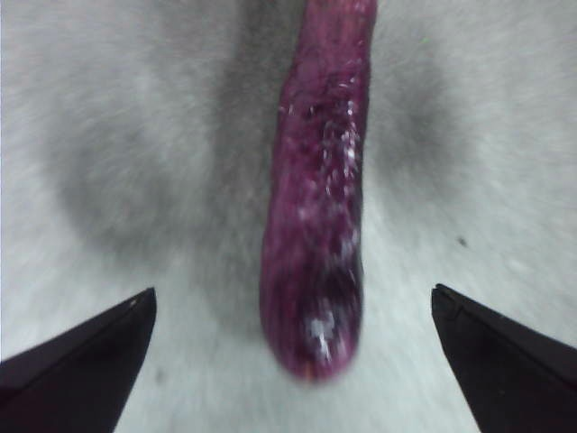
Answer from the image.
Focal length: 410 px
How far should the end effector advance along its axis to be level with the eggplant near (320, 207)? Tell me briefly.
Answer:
0.032m forward.
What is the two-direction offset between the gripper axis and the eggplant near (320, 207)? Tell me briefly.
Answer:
I'd say 0.010m to the right and 0.021m up.
